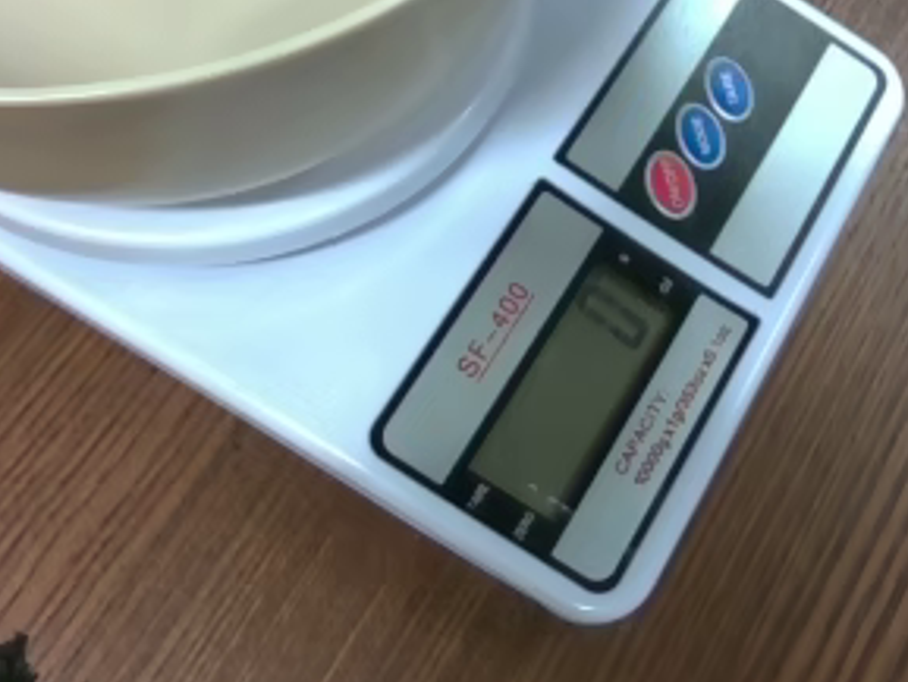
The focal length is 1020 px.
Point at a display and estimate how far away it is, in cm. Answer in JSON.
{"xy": [589, 366], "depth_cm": 20.8}
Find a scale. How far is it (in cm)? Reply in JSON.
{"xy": [485, 312], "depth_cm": 20.7}
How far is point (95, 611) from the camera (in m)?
0.202
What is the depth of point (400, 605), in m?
0.208
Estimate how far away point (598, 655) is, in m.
0.209
